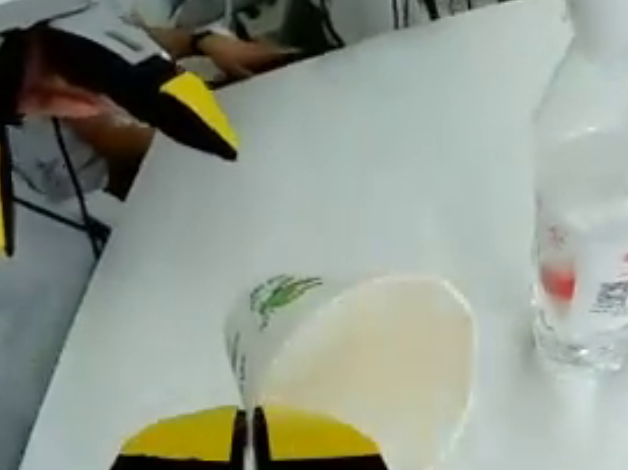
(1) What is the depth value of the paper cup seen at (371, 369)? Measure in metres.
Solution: 0.125
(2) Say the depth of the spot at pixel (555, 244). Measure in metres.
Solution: 0.135
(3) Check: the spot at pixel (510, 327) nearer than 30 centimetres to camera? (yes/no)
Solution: yes
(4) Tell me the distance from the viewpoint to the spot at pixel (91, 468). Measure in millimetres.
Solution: 239
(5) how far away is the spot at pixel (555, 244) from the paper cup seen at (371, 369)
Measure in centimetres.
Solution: 6.6
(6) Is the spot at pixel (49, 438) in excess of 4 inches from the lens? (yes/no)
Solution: yes
